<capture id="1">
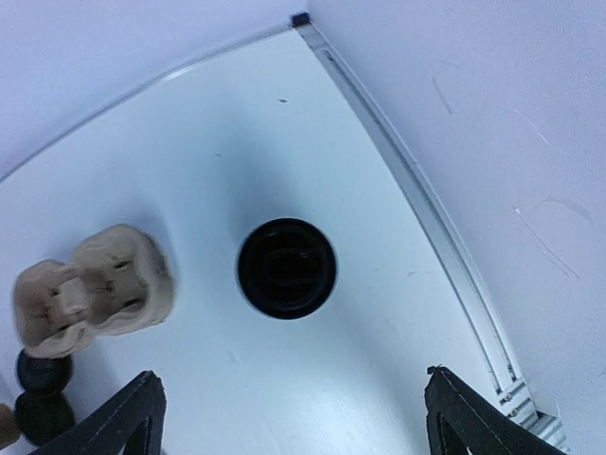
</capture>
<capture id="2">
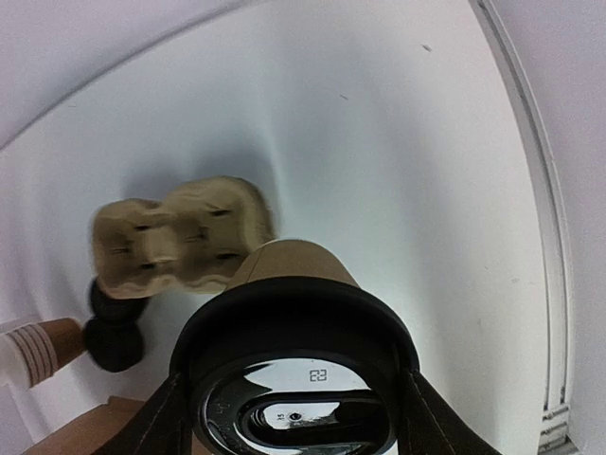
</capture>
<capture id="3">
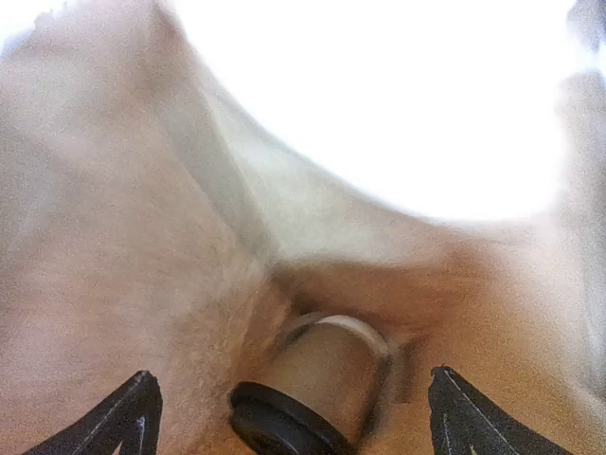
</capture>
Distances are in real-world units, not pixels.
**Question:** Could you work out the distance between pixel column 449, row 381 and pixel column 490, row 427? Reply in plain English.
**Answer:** It comes to 2.4 cm.

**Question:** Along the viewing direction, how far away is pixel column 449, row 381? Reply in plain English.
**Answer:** Estimated at 8.2 cm.

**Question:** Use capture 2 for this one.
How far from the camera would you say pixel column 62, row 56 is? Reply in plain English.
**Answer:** Approximately 35.0 cm.

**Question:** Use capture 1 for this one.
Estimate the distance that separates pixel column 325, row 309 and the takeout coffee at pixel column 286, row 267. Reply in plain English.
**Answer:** Roughly 11.8 cm in a straight line.

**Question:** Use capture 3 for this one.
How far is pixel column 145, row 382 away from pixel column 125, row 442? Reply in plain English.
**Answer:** approx 2.1 cm

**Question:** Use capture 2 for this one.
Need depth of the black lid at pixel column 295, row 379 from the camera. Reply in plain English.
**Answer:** 8.2 cm, roughly.

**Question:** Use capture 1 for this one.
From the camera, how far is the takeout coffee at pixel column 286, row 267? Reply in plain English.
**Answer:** The takeout coffee at pixel column 286, row 267 sits about 27.1 cm away.

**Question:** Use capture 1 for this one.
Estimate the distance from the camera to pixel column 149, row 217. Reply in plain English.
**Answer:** Looks like 39.2 cm.

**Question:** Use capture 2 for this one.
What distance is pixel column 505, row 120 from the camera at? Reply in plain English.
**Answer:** Maybe 30.2 cm.

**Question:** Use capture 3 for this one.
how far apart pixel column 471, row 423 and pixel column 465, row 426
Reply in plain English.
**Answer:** Just about 0.6 cm.

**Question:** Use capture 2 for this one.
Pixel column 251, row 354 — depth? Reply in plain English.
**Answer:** It's 7.9 cm away.

